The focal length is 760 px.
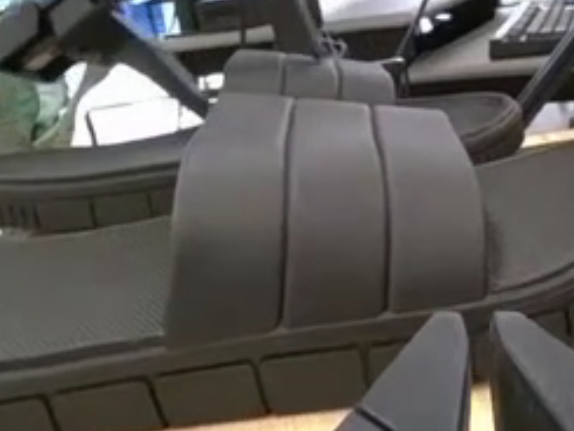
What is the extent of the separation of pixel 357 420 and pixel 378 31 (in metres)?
1.112

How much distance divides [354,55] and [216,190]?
102.7 cm

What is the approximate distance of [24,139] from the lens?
0.613 m

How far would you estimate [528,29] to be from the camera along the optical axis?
1126 millimetres

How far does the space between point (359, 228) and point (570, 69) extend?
661mm

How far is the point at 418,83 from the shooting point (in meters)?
1.111

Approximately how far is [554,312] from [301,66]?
0.225m

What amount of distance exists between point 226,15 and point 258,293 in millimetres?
1248

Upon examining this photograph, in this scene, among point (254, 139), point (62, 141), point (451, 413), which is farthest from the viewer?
point (62, 141)

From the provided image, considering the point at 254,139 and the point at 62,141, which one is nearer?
the point at 254,139

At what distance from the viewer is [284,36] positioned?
370 mm

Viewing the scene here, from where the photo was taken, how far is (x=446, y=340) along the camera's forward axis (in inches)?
3.61

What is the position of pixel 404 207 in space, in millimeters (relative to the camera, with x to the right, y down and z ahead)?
(26, -2, 164)

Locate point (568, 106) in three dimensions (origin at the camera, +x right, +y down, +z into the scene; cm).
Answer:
(38.3, -14.9, 98.7)

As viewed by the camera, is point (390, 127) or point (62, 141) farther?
point (62, 141)

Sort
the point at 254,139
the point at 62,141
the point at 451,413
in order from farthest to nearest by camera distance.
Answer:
the point at 62,141
the point at 254,139
the point at 451,413

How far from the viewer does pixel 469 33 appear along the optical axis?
134.1cm

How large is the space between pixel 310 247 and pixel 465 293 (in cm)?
3.5

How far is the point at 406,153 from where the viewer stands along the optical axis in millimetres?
176

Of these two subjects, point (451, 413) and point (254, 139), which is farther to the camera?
point (254, 139)

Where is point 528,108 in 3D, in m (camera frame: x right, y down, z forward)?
(0.251, -0.111, 0.759)

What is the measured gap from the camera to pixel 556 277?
16.5 centimetres

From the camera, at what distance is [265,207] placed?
16.5 centimetres
